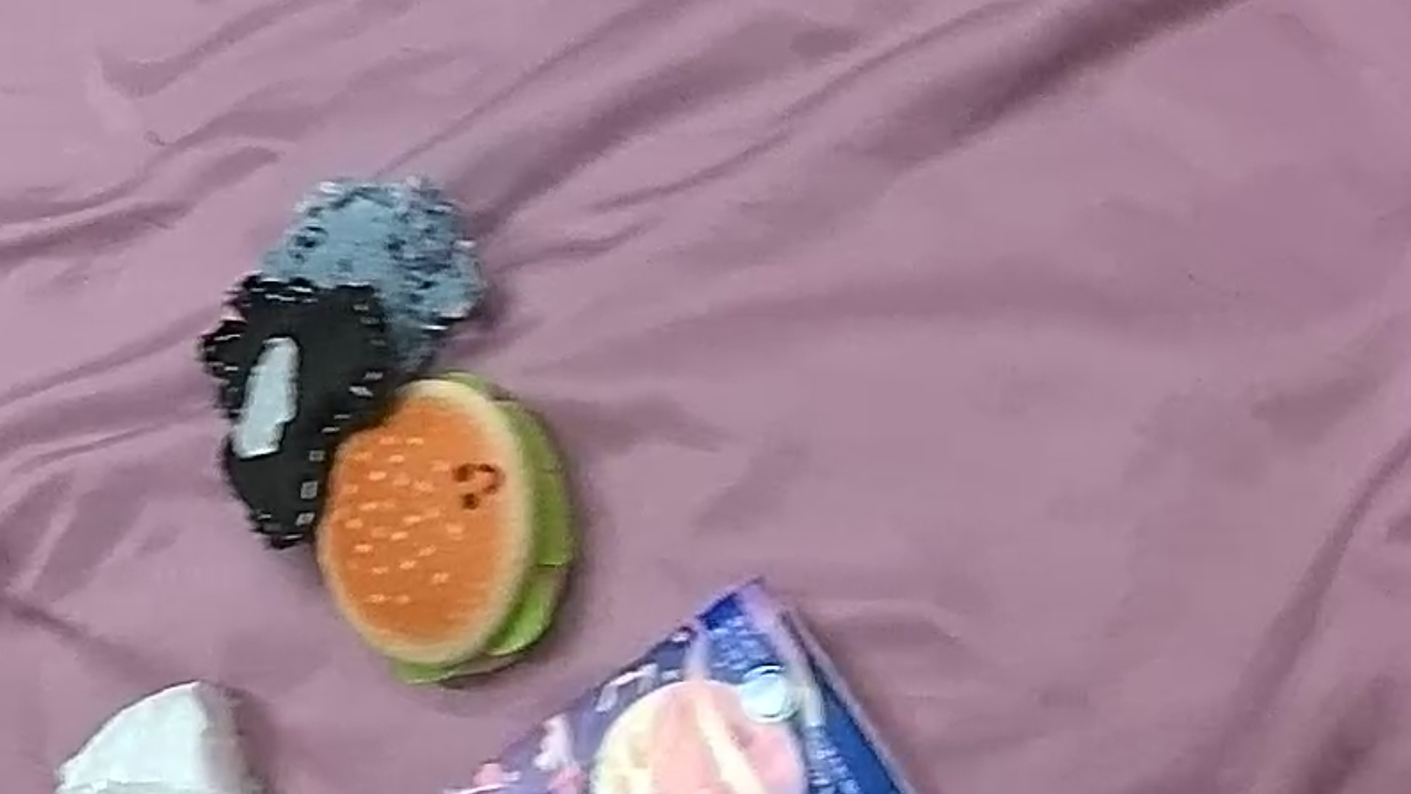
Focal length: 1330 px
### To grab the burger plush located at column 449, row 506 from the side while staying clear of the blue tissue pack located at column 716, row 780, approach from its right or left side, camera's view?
Left

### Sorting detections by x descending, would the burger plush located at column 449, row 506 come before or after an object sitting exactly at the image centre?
After

